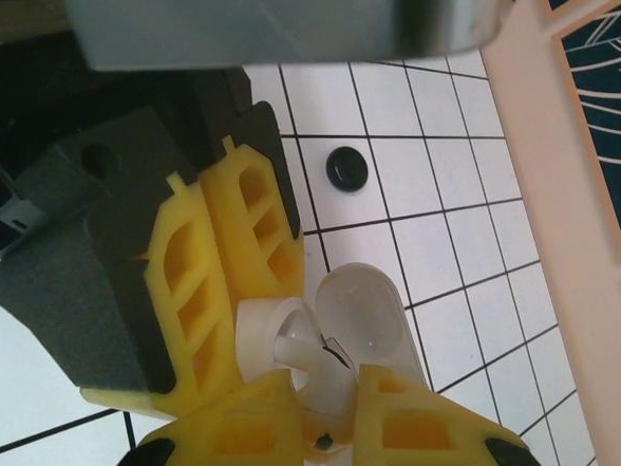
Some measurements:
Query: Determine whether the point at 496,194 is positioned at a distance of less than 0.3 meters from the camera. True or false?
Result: false
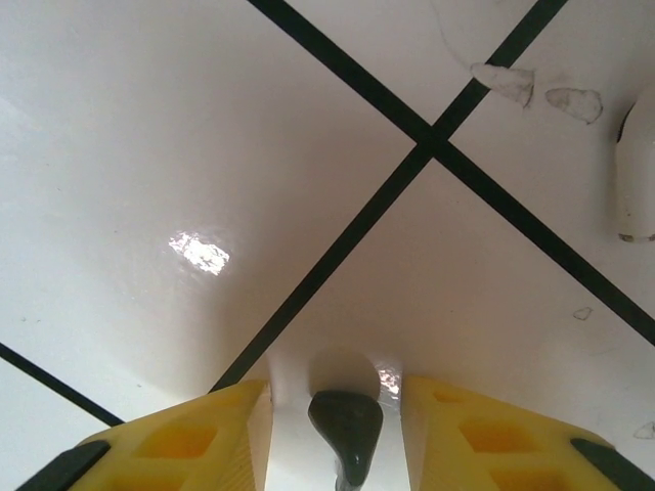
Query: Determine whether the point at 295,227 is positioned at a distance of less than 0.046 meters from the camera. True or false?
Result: false
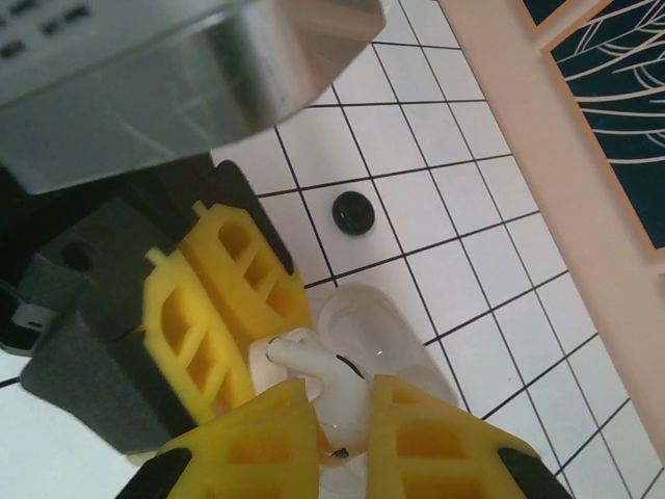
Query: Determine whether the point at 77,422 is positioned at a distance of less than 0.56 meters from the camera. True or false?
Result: true
